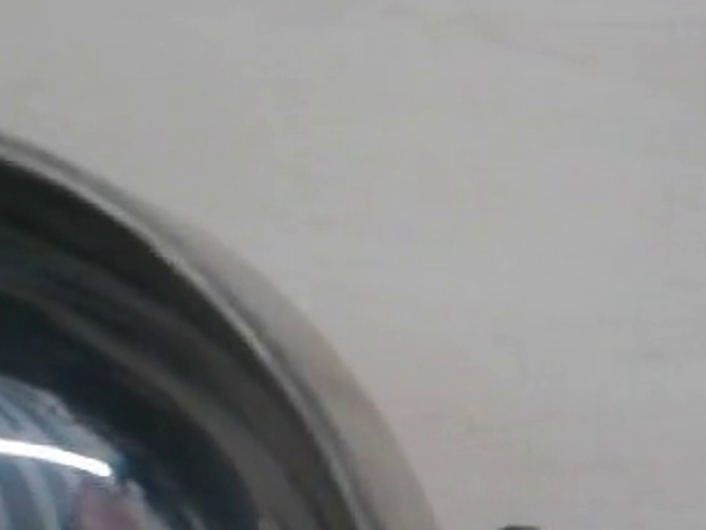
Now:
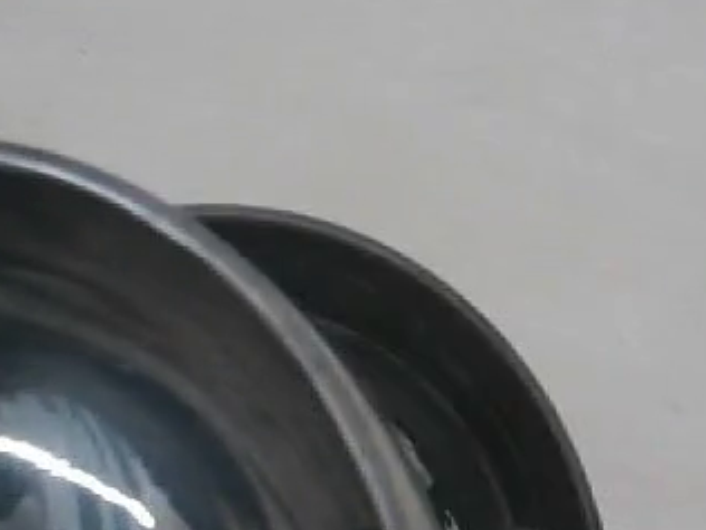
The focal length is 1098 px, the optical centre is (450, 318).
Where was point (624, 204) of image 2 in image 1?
[526, 75]
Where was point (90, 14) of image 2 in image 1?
out of view
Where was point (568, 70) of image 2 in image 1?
out of view
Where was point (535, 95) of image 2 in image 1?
out of view
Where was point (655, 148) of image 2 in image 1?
out of view
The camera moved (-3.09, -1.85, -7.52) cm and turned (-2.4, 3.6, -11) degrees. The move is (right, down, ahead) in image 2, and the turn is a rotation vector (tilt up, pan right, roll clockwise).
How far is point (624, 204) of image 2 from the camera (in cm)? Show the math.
In image 1: (526, 75)
Lens distortion: small
Corrected for the turn = (526, 75) rotated by (2.4, -3.6, 11) degrees = (507, 40)
Shift in y = 40 - 204 = -164 px
Pixels from centre = 40 - 318 = -278 px
Depth = (focal length × move down - pixels from centre × move ahead) / shift = (1098 × (-1.85) - (-278) × (-7.52)) / (-164) = (-2031.3 - 2090.56) / (-164) = -4121.86 / (-164) = 25.1 cm
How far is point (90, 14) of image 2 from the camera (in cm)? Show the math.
In image 1: out of view, so can't triangulate
Estimated depth ≈ 27.7 cm
